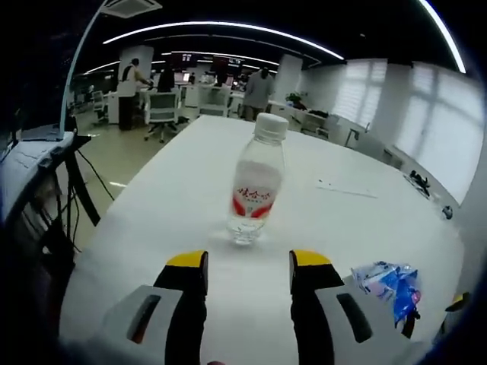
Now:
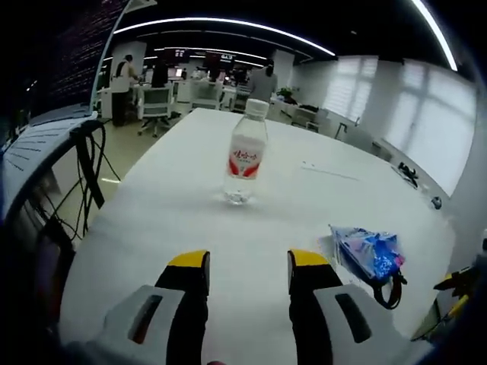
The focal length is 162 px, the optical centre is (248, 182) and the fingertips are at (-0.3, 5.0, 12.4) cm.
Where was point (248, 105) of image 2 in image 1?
[259, 122]
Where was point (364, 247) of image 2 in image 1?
[386, 294]
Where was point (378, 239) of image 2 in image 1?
[399, 278]
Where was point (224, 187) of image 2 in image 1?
[229, 222]
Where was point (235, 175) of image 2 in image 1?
[241, 215]
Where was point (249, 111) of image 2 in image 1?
[261, 131]
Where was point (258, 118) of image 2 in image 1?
[271, 141]
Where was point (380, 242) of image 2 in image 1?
[401, 281]
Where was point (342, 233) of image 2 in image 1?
[363, 274]
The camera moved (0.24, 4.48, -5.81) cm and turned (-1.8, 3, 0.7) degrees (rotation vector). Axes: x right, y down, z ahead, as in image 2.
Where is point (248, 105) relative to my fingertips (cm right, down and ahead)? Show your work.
In image 1: (259, 122)
Lens distortion: too large to triangulate
Depth by eye: about 20.6 cm
Right of the camera: about 0.0 cm
Down from the camera: about -10.5 cm
Offset = (right, down, depth) - fingertips = (0.0, -10.5, 20.6) - (-0.3, 5.0, 12.4) = (0.3, -15.5, 8.2) cm
Between the fingers? no
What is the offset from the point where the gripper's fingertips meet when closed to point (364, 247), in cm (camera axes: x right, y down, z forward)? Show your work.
In image 1: (386, 294)
Lens distortion: too large to triangulate
Depth by eye: about 18.9 cm
Right of the camera: about 17.8 cm
Down from the camera: about 10.1 cm
Offset = (right, down, depth) - fingertips = (17.8, 10.1, 18.9) - (-0.3, 5.0, 12.4) = (18.1, 5.1, 6.5) cm
Between the fingers? no
